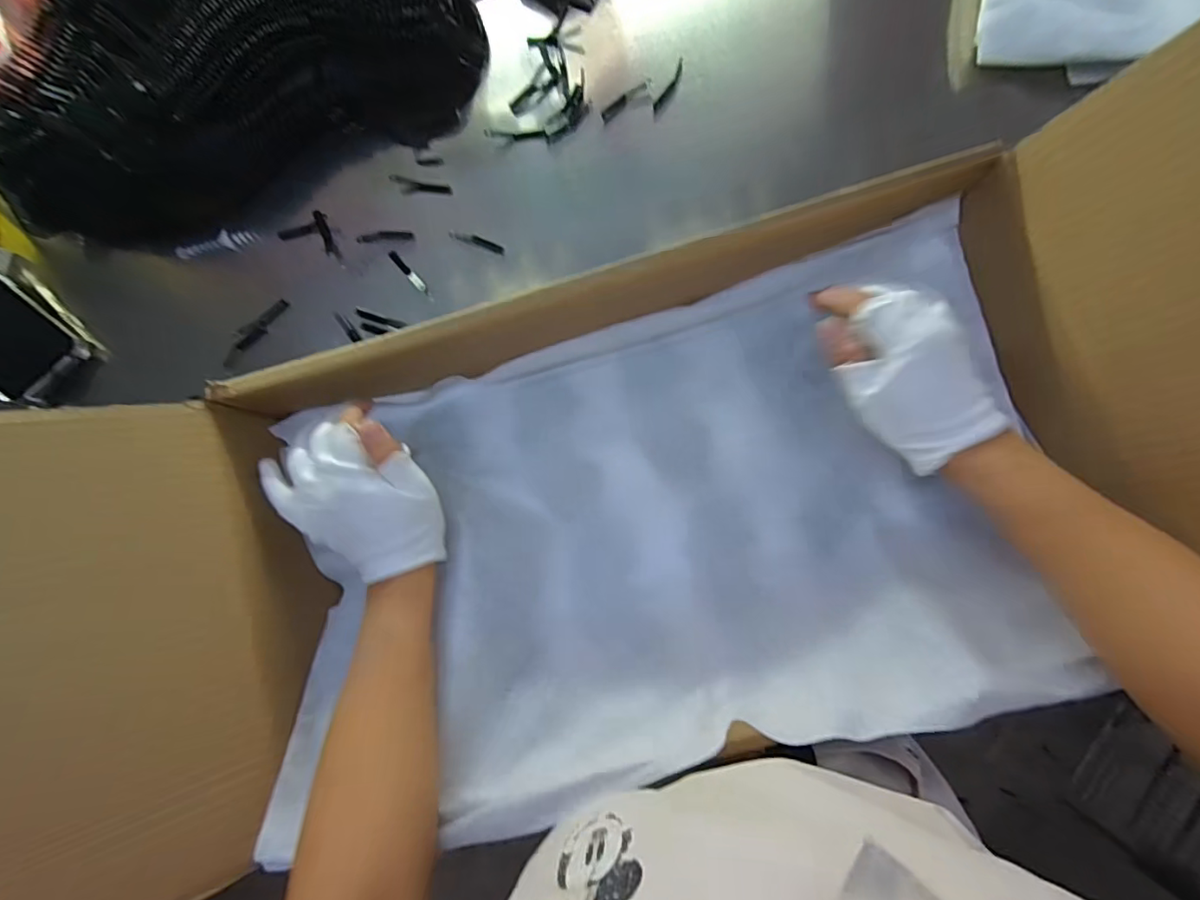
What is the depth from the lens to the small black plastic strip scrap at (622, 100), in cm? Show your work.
Edges: (601, 118), (650, 82)
True size parallel to the image plane ~ 5.3 cm
Apparent size = sqrt((650 - 601)**2 + (118 - 82)**2) = 61 px
Focal length ~ 520 px
Distance from the camera = focal length * true size / apparent size = 520 * 5.3 / 61 = 45.2 cm
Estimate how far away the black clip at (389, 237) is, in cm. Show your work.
Edges: (356, 237), (415, 235)
True size parallel to the image plane ~ 5.2 cm
Apparent size = sqrt((415 - 356)**2 + (237 - 235)**2) = 59 px
Distance from the camera = focal length * true size / apparent size = 520 * 5.2 / 59 = 45.8 cm
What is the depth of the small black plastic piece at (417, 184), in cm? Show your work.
Edges: (390, 180), (453, 192)
True size parallel to the image plane ~ 5.6 cm
Apparent size = sqrt((453 - 390)**2 + (192 - 180)**2) = 64 px
Distance from the camera = focal length * true size / apparent size = 520 * 5.6 / 64 = 45.5 cm
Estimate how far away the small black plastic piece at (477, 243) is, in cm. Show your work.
Edges: (450, 232), (505, 251)
True size parallel to the image plane ~ 5.0 cm
Apparent size = sqrt((505 - 450)**2 + (251 - 232)**2) = 58 px
Distance from the camera = focal length * true size / apparent size = 520 * 5.0 / 58 = 44.8 cm
